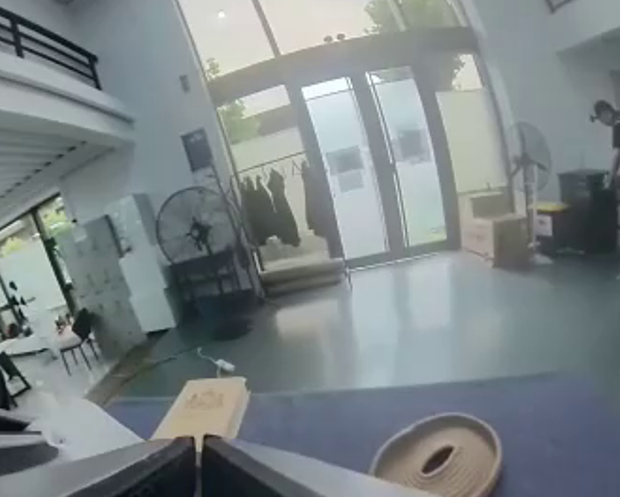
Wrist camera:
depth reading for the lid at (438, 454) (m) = 0.39
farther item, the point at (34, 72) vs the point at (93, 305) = point at (93, 305)
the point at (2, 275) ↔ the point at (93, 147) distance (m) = 3.03
